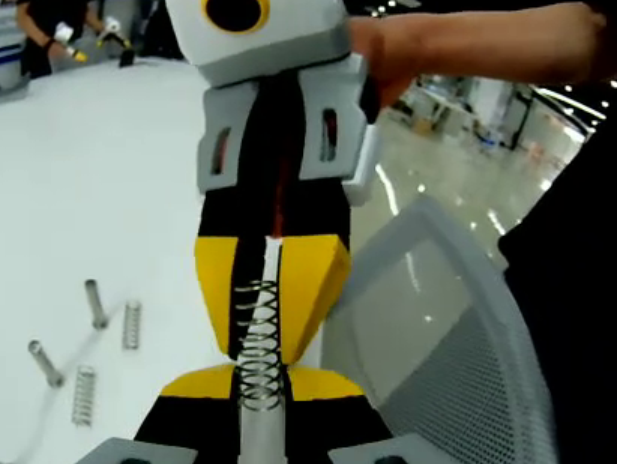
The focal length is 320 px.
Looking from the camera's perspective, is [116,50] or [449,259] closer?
[449,259]

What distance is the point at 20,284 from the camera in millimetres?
233

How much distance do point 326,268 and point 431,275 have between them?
23.5cm

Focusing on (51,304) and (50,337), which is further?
(51,304)

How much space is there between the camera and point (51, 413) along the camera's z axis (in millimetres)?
160

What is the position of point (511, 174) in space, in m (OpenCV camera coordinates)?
(3.302, -0.839, 4.319)

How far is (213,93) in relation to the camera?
0.148m

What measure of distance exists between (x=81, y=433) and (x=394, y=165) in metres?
3.495

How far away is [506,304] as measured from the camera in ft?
0.721

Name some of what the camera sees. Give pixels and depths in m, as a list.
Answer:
- held spring (255,335): 0.114 m

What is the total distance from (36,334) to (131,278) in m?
0.124

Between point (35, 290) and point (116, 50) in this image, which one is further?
point (116, 50)

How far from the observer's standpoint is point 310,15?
0.105 metres

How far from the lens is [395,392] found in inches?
10.43

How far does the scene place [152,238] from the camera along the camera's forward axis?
365 mm

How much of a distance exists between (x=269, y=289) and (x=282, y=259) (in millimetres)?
17

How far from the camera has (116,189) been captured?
0.417 m

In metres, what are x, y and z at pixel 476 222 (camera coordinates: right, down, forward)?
(1.643, -0.067, 2.790)
